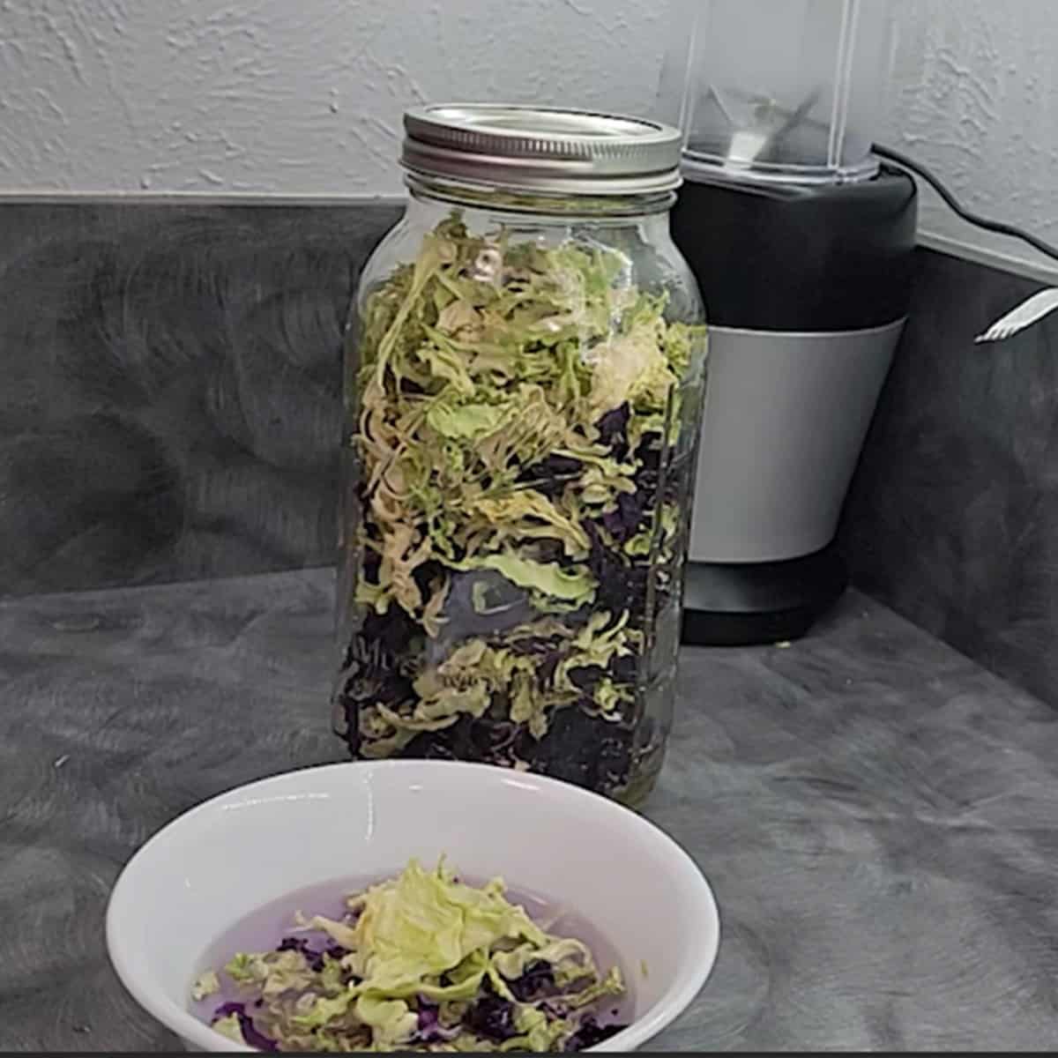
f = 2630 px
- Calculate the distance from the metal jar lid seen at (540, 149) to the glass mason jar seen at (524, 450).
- 9.5 centimeters.
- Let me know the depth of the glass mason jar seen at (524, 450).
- 83.1 centimeters.
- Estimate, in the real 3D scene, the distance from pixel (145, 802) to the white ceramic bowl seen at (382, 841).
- 11.9 centimeters.
